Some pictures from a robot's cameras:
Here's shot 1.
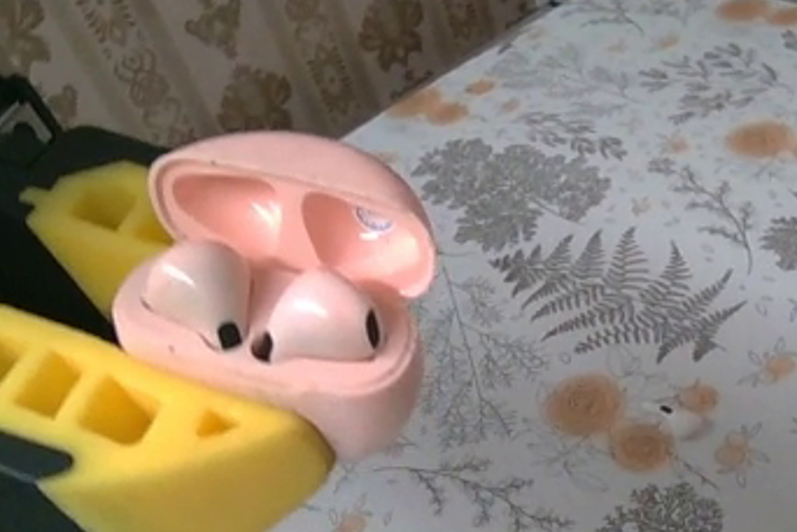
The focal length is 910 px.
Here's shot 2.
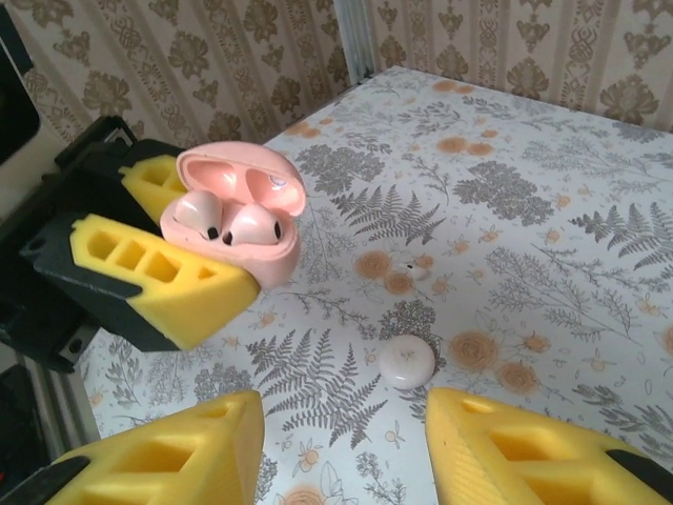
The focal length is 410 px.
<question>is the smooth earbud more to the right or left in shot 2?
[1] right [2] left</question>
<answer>2</answer>
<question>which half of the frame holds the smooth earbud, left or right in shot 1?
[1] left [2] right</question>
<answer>1</answer>
